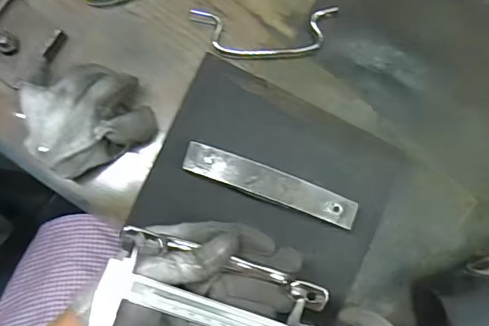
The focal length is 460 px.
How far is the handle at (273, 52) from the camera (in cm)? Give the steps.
Edges: (189, 14), (338, 11)
Actual size ~ 13.2 cm
Apparent size = sqrt((338 - 189)**2 + (14 - 11)**2) = 149 px
Depth = focal length * actual size / apparent size = 460 * 13.2 / 149 = 40.8 cm
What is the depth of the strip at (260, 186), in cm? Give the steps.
Edges: (185, 153), (356, 217)
Actual size ~ 14.9 cm
Apparent size = sqrt((356 - 185)**2 + (217 - 153)**2) = 183 px
Depth = focal length * actual size / apparent size = 460 * 14.9 / 183 = 37.5 cm
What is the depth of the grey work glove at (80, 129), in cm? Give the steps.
Edges: (24, 144), (141, 88)
Actual size ~ 10.2 cm
Apparent size = sqrt((141 - 24)**2 + (144 - 88)**2) = 130 px
Depth = focal length * actual size / apparent size = 460 * 10.2 / 130 = 36.1 cm
